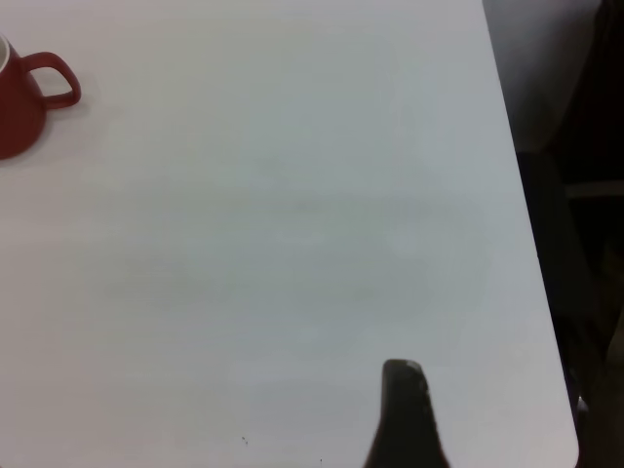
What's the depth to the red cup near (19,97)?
It's roughly 20.0 inches from the lens.
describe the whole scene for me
A mostly bare white tabletop seen from above, with a red mug partly cut off at the upper left. A blurry dark finger-like shape, likely part of the gripper, pokes in at the bottom. Past the table's right edge it's dark and hard to make out.
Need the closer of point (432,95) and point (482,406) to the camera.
The nearer one is point (482,406).
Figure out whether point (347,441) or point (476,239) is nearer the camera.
point (347,441)
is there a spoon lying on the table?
No, there's no spoon on the table.
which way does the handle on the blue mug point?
The mug is red, not blue, and its handle points to the right.
